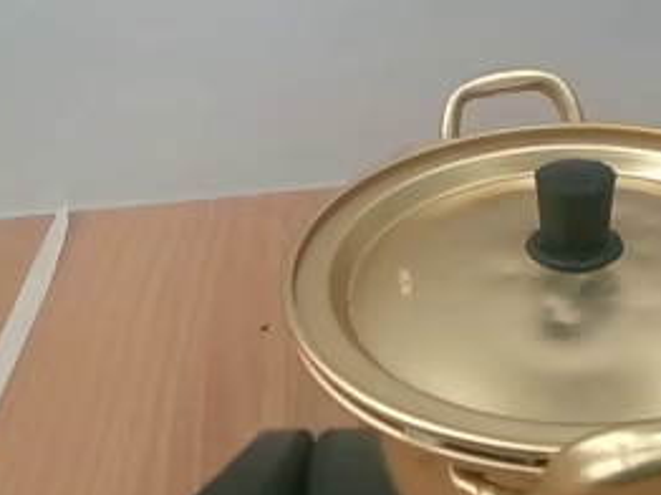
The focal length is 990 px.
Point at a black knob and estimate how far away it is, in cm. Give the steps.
Position in the image: (573, 213)
Endpoints: (575, 160), (575, 271)
Apparent size = 271 - 160 = 111 px
Physical size ≈ 3.2 cm
Distance from the camera = focal length × physical size / apparent size = 990 × 3.2 / 111 = 28.5 cm
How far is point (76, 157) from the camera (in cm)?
47.8
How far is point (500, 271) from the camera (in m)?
0.284
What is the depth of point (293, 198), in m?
0.490
